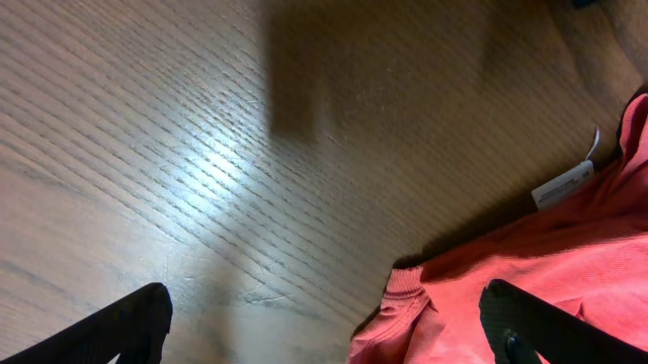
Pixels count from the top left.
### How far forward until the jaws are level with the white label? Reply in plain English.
Approximately 8.1 cm.

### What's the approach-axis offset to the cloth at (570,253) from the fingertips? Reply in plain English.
Roughly 5.8 cm ahead of the tips.

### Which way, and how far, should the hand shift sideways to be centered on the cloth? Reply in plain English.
From here, 12.1 cm to the right.

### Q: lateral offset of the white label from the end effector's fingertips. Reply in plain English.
Probably 11.9 cm to the right.

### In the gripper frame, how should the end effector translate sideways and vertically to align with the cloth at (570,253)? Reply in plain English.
Go 12.1 cm to the right and 3.0 cm down.

